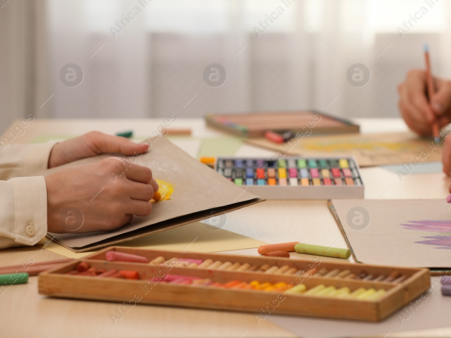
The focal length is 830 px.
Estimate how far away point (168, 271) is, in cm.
81.0
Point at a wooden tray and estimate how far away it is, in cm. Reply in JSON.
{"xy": [236, 295], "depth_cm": 76.2}
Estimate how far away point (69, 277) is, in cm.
78.6
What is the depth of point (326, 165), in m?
1.21
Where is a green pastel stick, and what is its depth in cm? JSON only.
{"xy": [322, 251], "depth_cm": 88.9}
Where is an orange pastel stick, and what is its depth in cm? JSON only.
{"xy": [278, 247], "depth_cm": 90.1}
